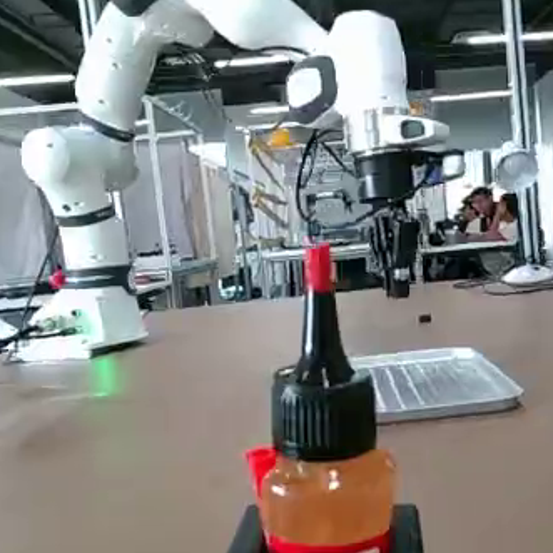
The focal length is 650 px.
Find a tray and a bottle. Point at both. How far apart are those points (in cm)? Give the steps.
Tray: at (423, 385), depth: about 69.8 cm
Bottle: at (326, 495), depth: about 12.2 cm
Gap across the image: about 8.2 cm
Depth gap = 69.8 - 12.2 = 57.6 cm
Total distance = sqrt(gap across the image^2 + depth gap^2) = sqrt(8.2^2 + 57.6^2) = 58.2 cm
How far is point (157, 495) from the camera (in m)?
0.475
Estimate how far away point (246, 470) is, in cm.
50.9
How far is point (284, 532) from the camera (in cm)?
12.4
